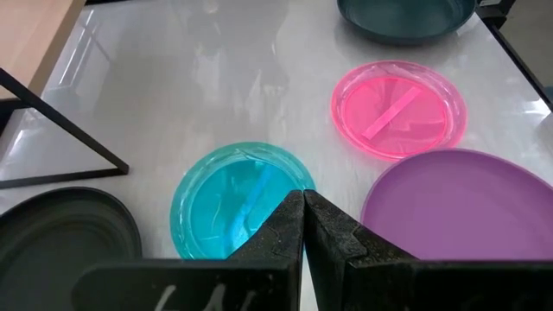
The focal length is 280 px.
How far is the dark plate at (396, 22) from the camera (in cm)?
39.2
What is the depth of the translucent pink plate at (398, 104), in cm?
35.6
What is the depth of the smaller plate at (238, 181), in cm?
29.8
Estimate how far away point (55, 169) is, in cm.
35.1
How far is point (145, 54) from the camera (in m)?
0.451
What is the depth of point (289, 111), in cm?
36.8
